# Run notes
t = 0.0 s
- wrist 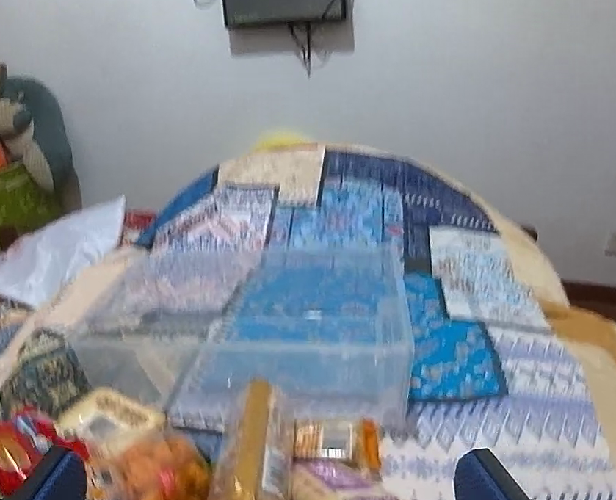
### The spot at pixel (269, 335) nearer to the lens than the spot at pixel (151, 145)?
Yes.

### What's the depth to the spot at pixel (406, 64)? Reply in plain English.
137.9 centimetres, roughly.

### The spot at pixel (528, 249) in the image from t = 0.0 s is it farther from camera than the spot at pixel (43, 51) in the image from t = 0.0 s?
No.

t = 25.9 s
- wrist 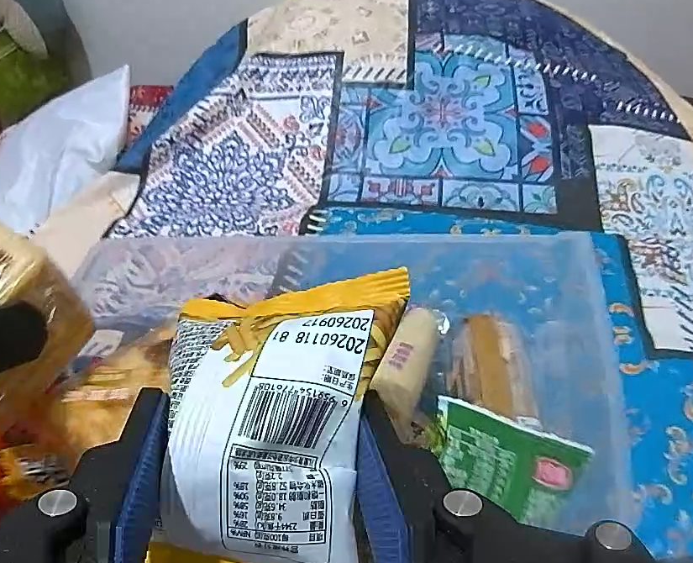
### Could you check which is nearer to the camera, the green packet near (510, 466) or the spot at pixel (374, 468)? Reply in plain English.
Looks like the spot at pixel (374, 468).

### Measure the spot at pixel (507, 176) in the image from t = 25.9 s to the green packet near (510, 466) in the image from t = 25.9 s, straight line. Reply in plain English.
Looks like 31.6 centimetres.

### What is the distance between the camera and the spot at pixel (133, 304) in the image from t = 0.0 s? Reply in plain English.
45.5 centimetres from the camera.

